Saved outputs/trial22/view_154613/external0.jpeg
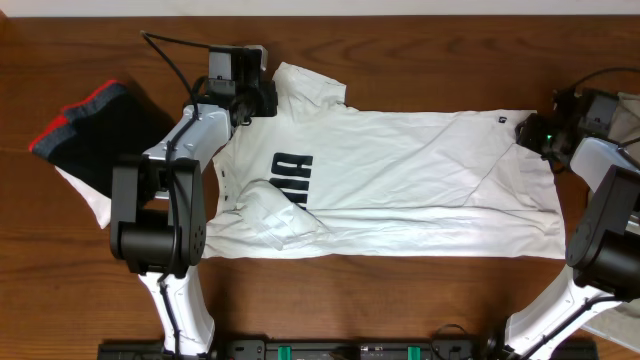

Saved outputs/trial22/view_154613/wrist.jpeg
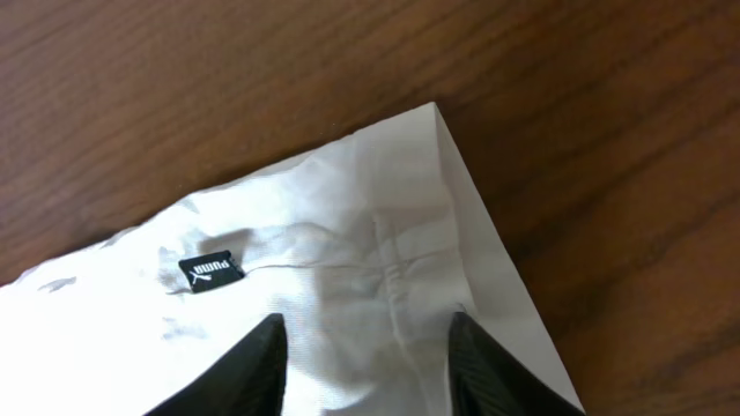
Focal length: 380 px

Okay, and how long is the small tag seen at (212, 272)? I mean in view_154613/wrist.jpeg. Around 0.6 in, longest side.
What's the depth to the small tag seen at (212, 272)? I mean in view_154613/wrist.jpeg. 4.5 in from the camera.
